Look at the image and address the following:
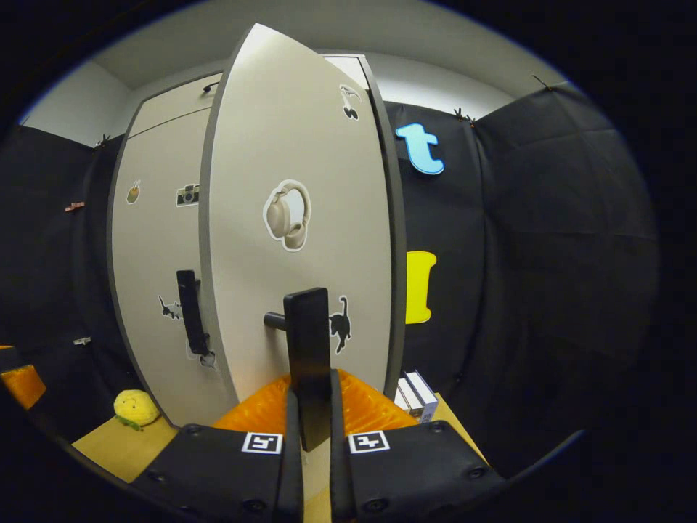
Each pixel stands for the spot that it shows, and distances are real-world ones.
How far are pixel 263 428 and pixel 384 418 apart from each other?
57 mm

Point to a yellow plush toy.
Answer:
(136, 408)

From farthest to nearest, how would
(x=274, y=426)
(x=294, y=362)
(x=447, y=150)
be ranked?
(x=447, y=150) > (x=294, y=362) > (x=274, y=426)

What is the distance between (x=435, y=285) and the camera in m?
0.64

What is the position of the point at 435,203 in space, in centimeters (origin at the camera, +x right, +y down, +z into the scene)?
(28.1, -20.8, 62.5)

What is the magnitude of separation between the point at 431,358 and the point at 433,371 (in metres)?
0.08

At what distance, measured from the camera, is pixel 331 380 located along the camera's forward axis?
0.11 meters

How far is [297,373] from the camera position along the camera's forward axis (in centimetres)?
9.6

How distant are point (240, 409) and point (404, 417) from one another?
8.2cm

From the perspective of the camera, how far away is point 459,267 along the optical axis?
64.7 cm

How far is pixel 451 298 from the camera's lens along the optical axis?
0.65m

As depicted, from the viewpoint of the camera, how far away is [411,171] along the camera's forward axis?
1.997 ft

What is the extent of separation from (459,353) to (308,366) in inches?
31.11

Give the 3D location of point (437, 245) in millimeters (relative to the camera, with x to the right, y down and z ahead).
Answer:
(275, -58, 630)

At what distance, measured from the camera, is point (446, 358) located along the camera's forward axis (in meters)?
0.67

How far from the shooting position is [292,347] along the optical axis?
0.319 ft

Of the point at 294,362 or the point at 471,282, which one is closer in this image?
the point at 294,362

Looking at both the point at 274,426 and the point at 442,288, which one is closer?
the point at 274,426
